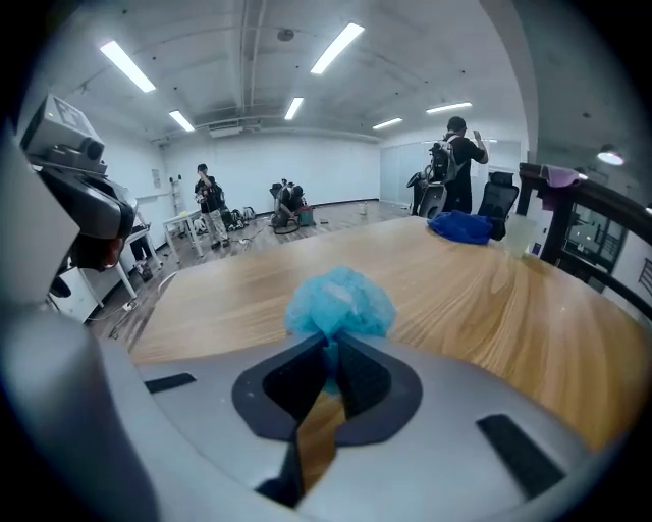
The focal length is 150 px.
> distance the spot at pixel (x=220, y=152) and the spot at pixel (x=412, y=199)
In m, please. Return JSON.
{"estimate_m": 6.85}
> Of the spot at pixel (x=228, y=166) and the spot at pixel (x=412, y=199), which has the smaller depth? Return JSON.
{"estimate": "spot at pixel (x=228, y=166)"}
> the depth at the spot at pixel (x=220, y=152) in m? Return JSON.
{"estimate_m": 3.78}
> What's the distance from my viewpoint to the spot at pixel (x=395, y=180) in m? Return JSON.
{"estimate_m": 5.56}
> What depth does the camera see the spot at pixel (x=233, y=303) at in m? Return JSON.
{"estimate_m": 0.20}
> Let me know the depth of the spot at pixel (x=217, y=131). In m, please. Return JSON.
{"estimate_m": 3.14}
